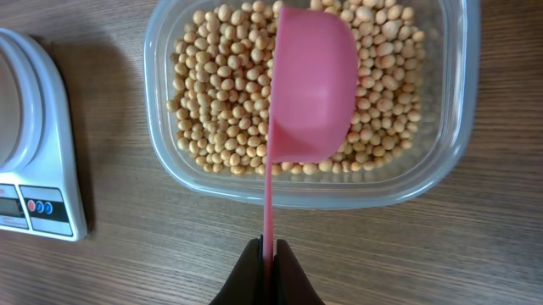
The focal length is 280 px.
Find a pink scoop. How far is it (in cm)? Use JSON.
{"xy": [316, 59], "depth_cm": 10.5}
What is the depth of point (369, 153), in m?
0.152
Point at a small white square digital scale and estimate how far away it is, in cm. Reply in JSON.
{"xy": [40, 197], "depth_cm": 28.7}
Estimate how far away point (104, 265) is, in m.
0.296
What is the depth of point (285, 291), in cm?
6.0
